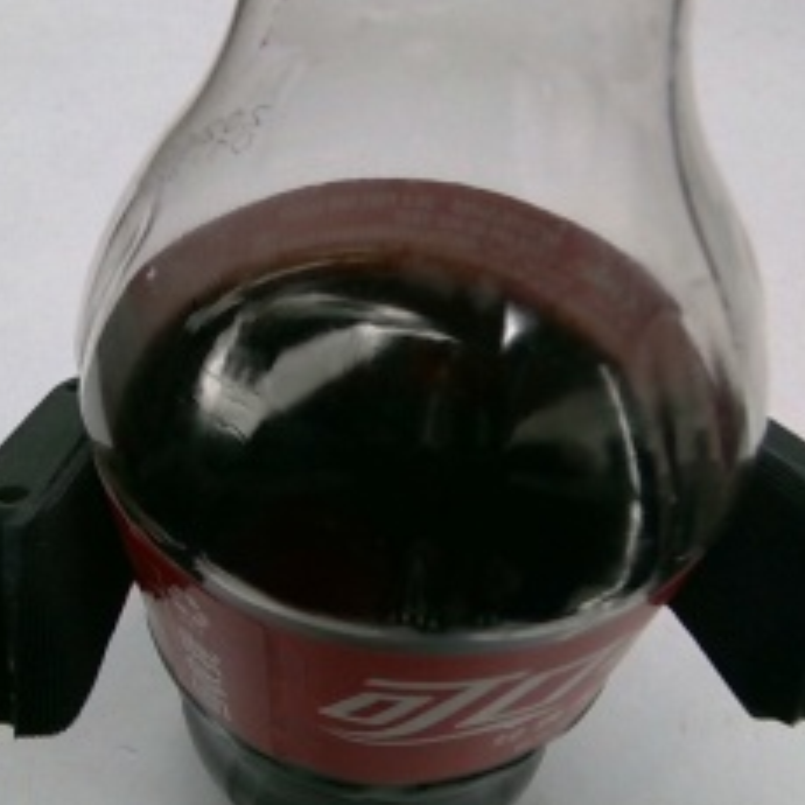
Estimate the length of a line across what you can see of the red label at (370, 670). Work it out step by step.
Actual span ≈ 4.9 cm
Edges: (154, 635), (585, 706)
Apparent span = √((585 - 154)² + (706 - 635)²) = 437 px
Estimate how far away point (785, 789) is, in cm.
14.3
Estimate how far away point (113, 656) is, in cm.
15.7
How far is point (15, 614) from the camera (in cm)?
7.5
